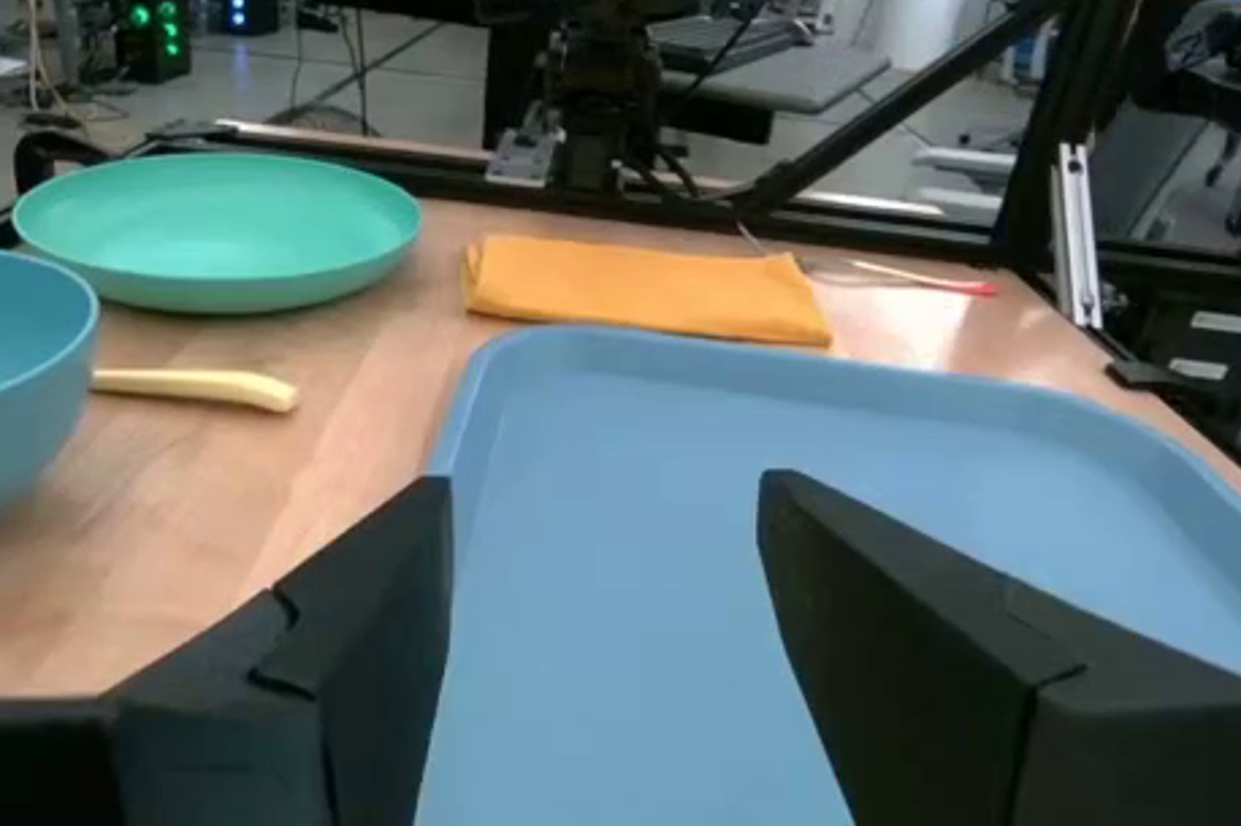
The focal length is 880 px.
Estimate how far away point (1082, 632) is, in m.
0.065
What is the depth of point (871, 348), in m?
0.548
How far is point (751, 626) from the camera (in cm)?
31.3
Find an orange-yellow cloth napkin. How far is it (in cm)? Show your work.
Location: (537, 280)
Edges: (468, 275), (814, 301)
Apparent span = sqrt((814 - 468)**2 + (301 - 275)**2) = 347 px
True span ~ 22.9 cm
Depth = focal length * true span / apparent span = 880 * 22.9 / 347 = 58.1 cm
